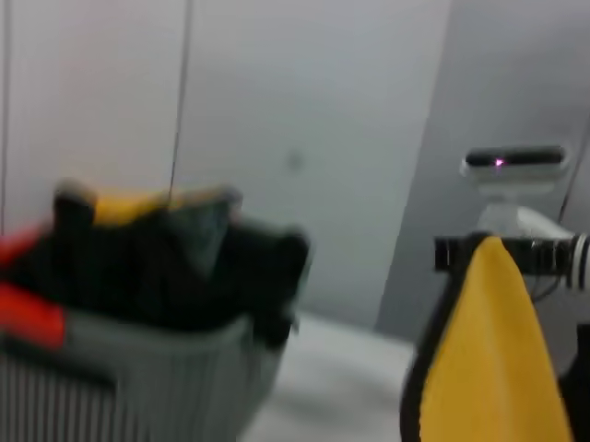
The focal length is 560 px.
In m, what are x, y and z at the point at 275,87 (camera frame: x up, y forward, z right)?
(0.216, 0.883, -0.022)

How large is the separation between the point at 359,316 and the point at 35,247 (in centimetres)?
63.5

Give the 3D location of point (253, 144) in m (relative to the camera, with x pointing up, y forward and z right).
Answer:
(0.130, 0.909, -0.058)

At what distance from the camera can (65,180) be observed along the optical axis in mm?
624

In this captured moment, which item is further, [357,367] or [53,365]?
[357,367]

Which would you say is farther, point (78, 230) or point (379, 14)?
point (379, 14)

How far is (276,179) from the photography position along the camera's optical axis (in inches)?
36.42

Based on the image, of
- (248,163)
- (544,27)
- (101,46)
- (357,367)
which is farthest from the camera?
(544,27)

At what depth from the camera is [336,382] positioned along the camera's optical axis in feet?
2.400

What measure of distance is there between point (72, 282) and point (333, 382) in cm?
38.4

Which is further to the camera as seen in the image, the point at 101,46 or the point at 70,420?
the point at 101,46

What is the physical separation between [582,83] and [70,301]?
1.319m

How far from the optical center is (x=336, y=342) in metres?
0.842

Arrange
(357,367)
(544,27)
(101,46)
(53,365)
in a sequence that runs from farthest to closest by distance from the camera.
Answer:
1. (544,27)
2. (357,367)
3. (101,46)
4. (53,365)

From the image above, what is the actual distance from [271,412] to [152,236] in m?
0.255

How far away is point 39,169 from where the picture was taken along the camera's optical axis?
577 mm

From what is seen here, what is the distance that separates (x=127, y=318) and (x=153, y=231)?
106mm

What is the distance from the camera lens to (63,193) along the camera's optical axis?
607 mm

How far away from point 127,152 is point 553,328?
1.301 meters

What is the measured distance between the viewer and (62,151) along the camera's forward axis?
60.9 cm

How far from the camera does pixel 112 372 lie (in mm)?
439

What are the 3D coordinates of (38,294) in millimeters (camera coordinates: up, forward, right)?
(-58, 464, -205)

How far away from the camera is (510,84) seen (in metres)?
1.384
